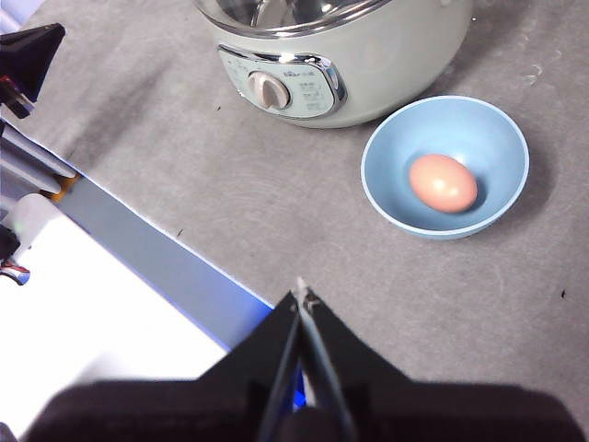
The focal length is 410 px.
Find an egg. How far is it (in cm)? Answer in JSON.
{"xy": [440, 181], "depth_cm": 33.3}
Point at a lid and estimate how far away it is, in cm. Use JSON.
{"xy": [264, 18], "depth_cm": 43.7}
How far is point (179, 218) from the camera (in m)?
0.445
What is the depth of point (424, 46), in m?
0.339
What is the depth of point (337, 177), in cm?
40.7
